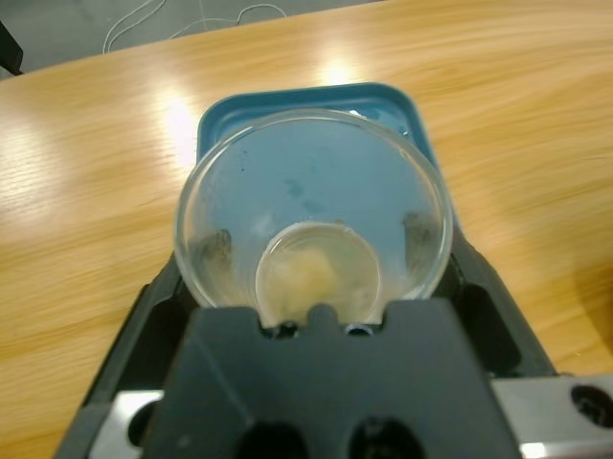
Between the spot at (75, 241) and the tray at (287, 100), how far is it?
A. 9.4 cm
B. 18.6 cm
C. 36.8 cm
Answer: B.
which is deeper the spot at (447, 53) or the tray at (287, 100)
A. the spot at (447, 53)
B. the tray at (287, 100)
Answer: A.
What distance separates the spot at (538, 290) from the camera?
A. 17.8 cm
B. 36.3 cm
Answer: A.
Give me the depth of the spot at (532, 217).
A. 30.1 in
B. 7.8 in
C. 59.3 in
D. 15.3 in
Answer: B.
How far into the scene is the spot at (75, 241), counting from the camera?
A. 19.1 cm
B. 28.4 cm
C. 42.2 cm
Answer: A.
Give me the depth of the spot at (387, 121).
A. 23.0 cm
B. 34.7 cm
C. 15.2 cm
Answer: A.
